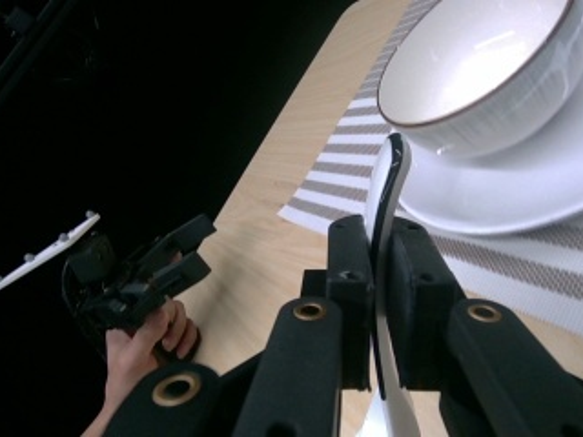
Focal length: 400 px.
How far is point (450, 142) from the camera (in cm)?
20.5
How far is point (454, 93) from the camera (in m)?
0.25
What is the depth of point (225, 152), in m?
1.15
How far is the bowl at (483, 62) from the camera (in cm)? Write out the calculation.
Real size ≈ 10.9 cm
Opposite edges: (381, 79), (576, 79)
Size in pixels = 576 − 381 = 195 px
Depth = focal length × real size ÷ size in pixels = 400 × 10.9 ÷ 195 = 22.4 cm
